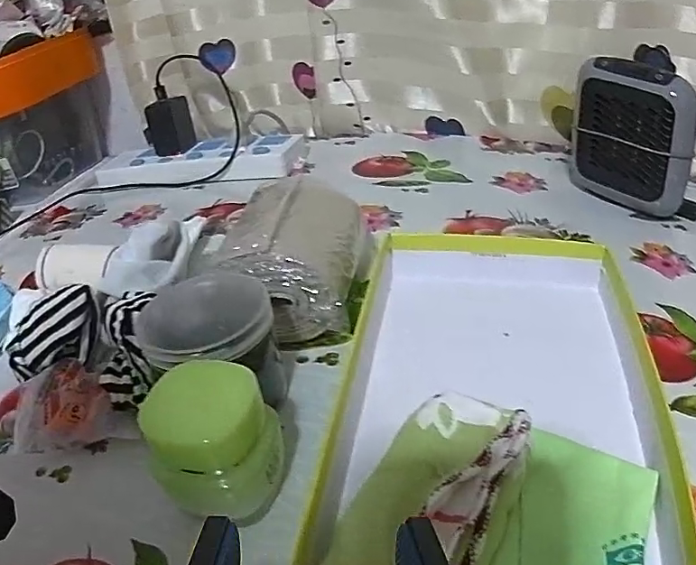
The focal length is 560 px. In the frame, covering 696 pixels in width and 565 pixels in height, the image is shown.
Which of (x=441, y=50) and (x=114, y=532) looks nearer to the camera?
(x=114, y=532)

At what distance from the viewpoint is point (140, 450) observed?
10.81 inches

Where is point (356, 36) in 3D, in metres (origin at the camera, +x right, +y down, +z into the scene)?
(0.013, -0.286, 0.598)

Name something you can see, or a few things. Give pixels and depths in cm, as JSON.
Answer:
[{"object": "folded green cloth", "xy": [406, 487], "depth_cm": 19.9}, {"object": "flat green packet", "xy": [591, 538], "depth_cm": 19.4}, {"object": "yellow-green box", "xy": [643, 366], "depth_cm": 25.6}]

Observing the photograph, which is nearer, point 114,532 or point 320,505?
point 320,505

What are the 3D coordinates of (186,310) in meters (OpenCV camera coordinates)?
(-0.082, 0.013, 0.276)

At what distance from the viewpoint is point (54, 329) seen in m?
0.308

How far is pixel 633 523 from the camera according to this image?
0.637ft

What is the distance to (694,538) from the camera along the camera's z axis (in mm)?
163

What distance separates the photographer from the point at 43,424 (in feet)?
0.856

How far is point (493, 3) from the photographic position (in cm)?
53.8

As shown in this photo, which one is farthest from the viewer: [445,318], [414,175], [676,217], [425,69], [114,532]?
[425,69]

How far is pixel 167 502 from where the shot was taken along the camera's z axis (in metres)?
0.243

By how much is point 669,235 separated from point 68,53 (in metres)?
0.735

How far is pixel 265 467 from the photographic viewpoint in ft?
0.732

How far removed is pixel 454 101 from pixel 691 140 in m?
0.288

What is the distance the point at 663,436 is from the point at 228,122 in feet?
2.123

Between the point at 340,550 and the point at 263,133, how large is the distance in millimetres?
618
